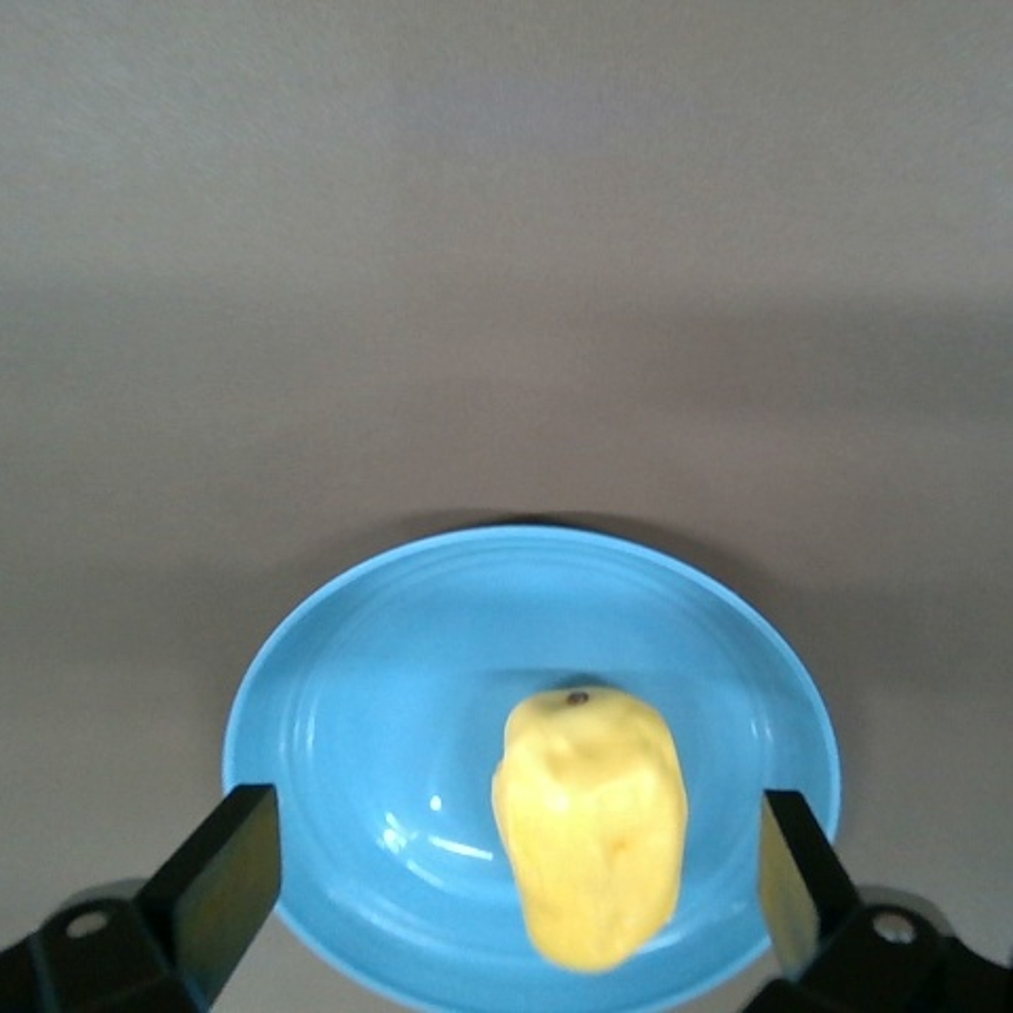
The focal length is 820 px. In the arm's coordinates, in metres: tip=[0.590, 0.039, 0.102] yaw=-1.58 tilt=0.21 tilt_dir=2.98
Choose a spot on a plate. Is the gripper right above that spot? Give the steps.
Plate: pixel (376, 697)
Spot straight below the gripper: (552, 601)
Error right in the picture: about -0.060 m
Error up in the picture: about -0.036 m
Picture right, in the arm's axes = (cos(yaw), sin(yaw)) = (cos(-1.58), sin(-1.58)) = (-0.009, -1.000)
Picture up, in the arm's axes = (-sin(yaw), cos(yaw)) = (1.000, -0.009)
Move = error right * picture right + error up * picture up = -0.060 * (-0.009, -1.000) + (-0.036) * (1.000, -0.009) = (-0.035, 0.060) m
New position = tip + move = (0.590, 0.039) + (-0.035, 0.060) = (0.555, 0.099) m
Distance to move = sqrt((-0.035)^2 + 0.060^2) = 0.069 m
Lined up (within 0.02 m)? 0.069 >= 0.02, so no
